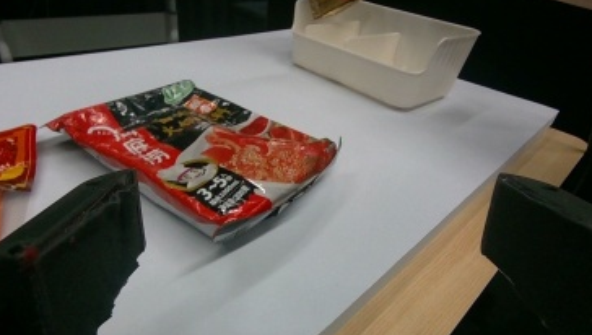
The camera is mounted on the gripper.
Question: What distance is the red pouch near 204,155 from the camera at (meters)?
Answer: ~0.255 meters

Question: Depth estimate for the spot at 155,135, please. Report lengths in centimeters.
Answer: ~28.4 centimeters

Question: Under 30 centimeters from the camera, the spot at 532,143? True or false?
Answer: False

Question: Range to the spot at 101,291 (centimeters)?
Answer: ~6.9 centimeters

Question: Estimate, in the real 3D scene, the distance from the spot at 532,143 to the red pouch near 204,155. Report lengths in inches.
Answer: ~16.1 inches

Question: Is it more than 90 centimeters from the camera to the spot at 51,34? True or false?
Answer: True

